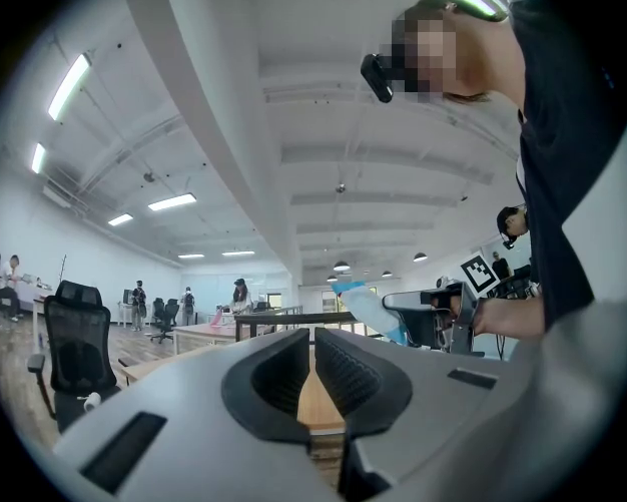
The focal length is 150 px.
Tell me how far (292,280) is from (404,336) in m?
5.950

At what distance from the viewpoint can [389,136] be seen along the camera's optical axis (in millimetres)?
2243

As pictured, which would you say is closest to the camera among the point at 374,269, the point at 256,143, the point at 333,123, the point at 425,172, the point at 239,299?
the point at 256,143

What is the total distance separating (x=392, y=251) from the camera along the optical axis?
22.487 ft

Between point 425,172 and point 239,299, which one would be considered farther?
point 425,172

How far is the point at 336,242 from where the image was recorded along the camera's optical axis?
6.388 meters

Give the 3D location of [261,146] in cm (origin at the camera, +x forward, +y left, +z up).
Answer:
(166.7, 65.9, 133.9)

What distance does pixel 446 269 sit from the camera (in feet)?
15.593

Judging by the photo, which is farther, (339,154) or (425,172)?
(425,172)

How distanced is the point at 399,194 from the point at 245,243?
19.017 feet

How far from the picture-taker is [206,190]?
3215 millimetres

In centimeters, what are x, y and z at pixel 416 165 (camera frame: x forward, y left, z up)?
(262.7, -218.6, 182.3)

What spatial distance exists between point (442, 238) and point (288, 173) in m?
6.108

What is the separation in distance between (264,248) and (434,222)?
7.200m

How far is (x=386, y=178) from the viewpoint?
3.376 m

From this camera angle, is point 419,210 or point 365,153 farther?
point 419,210

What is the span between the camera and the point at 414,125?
1940mm

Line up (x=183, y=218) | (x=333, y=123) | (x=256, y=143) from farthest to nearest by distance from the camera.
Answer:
(x=183, y=218), (x=333, y=123), (x=256, y=143)

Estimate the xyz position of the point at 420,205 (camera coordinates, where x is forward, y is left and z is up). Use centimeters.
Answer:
(431.1, -352.3, 150.0)

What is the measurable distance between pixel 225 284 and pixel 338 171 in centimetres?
578.1

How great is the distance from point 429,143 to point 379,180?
1.453m

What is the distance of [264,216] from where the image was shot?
1922 mm

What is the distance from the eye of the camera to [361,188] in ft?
12.314
